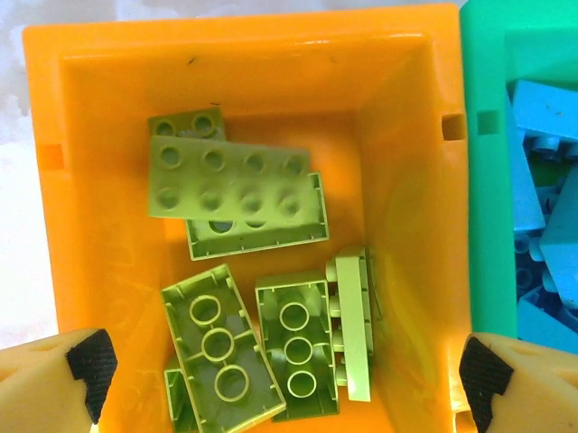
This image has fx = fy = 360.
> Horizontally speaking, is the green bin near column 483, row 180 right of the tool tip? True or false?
true
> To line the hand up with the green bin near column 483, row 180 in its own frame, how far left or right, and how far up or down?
right: 5.6 cm; up: 3.8 cm
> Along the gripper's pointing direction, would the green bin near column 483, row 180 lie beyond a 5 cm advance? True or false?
false
